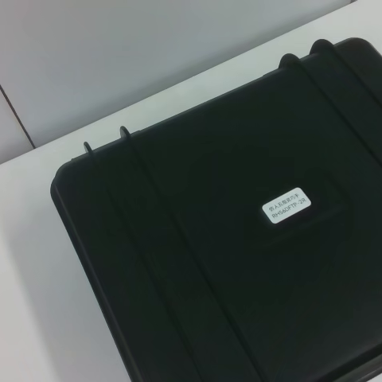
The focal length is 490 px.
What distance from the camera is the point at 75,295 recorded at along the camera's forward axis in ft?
1.284

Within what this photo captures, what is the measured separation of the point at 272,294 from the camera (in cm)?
30.0

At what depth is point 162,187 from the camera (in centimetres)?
33.4

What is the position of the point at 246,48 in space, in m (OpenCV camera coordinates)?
(0.059, -0.153, 0.530)

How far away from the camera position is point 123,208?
329mm

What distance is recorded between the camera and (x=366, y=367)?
286 mm

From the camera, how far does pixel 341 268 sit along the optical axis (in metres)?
0.306

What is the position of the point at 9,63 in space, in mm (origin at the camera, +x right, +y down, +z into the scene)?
(-147, -103, 392)

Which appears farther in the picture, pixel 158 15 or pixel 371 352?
pixel 158 15

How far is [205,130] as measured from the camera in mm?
353

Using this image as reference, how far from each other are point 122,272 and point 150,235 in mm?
31

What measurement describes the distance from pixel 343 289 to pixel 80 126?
0.307 metres

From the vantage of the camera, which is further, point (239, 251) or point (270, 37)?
point (270, 37)

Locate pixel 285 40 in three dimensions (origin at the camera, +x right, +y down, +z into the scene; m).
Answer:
(0.098, -0.157, 0.519)

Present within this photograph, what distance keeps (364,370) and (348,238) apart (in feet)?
0.256

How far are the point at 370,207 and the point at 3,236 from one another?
299 millimetres

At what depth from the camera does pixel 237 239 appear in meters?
0.316

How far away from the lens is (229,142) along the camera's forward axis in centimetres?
34.7

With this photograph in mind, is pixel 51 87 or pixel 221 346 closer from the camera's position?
pixel 221 346

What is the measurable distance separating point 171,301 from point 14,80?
9.30 inches

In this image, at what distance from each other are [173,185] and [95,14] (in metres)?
0.168
